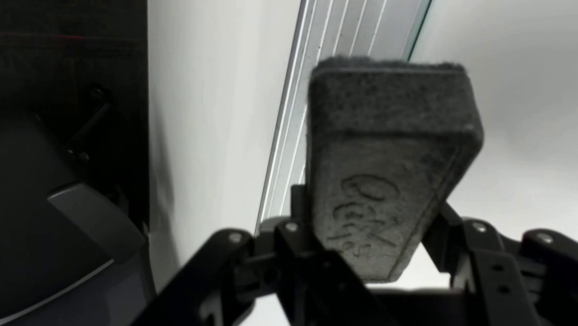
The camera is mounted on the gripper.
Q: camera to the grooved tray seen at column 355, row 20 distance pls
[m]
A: Approximately 0.246 m.
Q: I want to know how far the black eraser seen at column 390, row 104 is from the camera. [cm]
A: Approximately 10.0 cm.
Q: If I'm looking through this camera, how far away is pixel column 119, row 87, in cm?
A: Approximately 136.8 cm.
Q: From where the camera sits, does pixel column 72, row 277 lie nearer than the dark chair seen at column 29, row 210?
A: No.
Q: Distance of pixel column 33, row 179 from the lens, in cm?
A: Approximately 85.4 cm.
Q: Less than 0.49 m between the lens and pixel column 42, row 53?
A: No.
